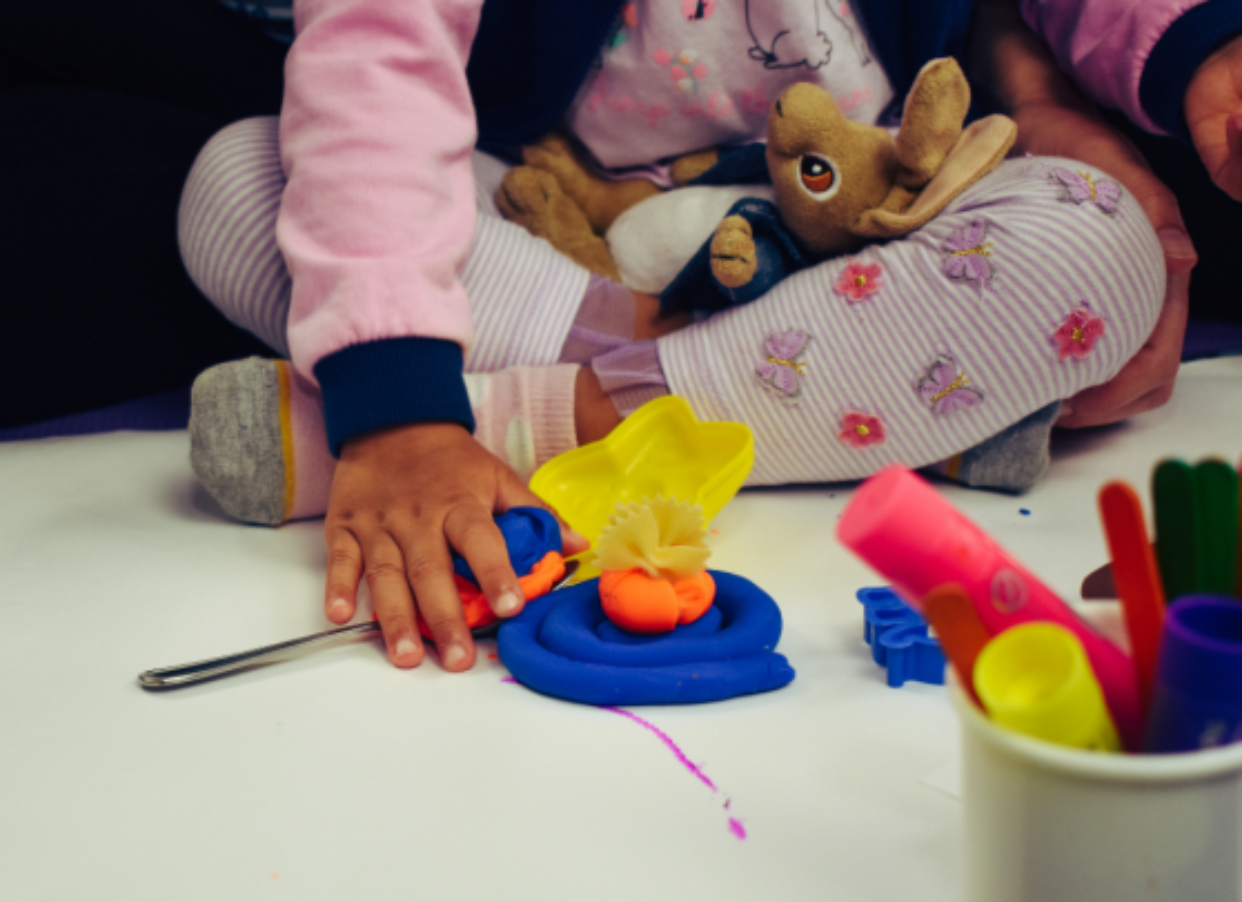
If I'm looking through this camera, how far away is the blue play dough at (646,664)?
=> About 43.6 cm.
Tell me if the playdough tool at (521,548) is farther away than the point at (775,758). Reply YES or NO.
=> YES
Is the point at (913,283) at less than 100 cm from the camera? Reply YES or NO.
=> YES
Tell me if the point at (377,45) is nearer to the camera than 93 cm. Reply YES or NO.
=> YES
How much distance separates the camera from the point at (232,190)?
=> Estimated at 62.0 cm.
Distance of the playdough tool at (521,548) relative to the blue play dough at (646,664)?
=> Roughly 7.3 cm.
